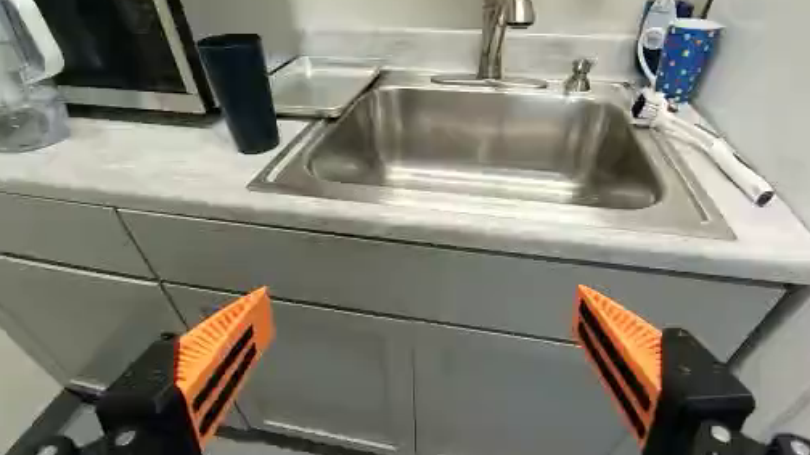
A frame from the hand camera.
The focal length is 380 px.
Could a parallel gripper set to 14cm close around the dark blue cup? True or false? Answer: true
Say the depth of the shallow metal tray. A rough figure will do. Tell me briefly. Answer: Maybe 79cm.
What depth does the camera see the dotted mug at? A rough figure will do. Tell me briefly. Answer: The depth is 66cm.
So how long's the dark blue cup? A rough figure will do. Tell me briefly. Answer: Probably 18cm.
